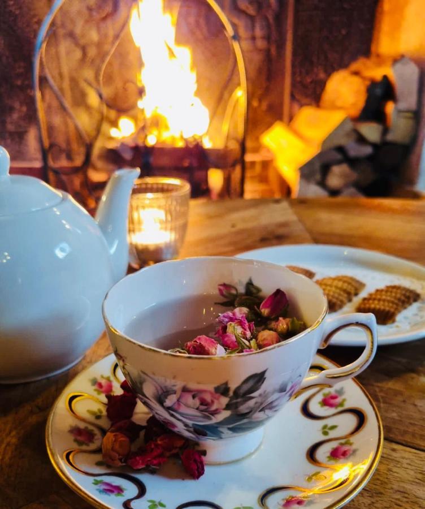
Prompt: Determine whether the floral teacup at (227, 379) is positioned at a distance of less than 70 cm from the camera. Yes or no?
Response: yes

Prompt: If I'm looking through this camera, how far away is the teapot spout? No need to be exact.
Response: approximately 45 cm

Prompt: Tell which is farther away: the point at (272, 280) or the waffle cookie at (339, 290).
Response: the waffle cookie at (339, 290)

Prompt: Let me know the depth of the teacup handle. No need to be exact.
Response: approximately 36 cm

Prompt: Give me the range from the camera to the point at (415, 298). No need to be exact.
Response: approximately 48 cm

Prompt: How much distance separates the camera from the point at (227, 301)? No need to be exact.
Response: approximately 39 cm

Prompt: I want to know how far the floral teacup at (227, 379) is from the teacup handle at (357, 363). No need to be exact.
Response: approximately 7 cm

